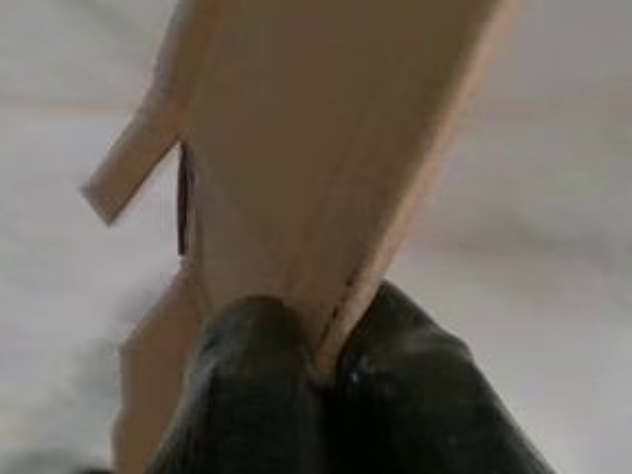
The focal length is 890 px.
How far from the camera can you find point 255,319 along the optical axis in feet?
0.251

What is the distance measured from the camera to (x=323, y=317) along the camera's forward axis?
8.2 cm

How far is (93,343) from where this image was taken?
63.2 cm

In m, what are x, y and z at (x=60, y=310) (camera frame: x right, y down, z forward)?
(-0.188, 0.055, 0.630)

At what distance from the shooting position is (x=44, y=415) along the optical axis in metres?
0.623

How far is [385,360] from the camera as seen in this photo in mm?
72

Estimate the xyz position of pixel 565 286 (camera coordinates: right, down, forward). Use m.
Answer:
(0.182, 0.038, 0.702)

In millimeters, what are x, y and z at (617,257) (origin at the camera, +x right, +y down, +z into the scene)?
(223, 17, 714)

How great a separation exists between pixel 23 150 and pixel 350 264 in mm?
599

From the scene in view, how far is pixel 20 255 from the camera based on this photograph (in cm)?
62.8

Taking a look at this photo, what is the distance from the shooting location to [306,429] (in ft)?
0.209

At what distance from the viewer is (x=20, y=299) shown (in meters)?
0.626

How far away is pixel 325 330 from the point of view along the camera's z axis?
0.267 feet
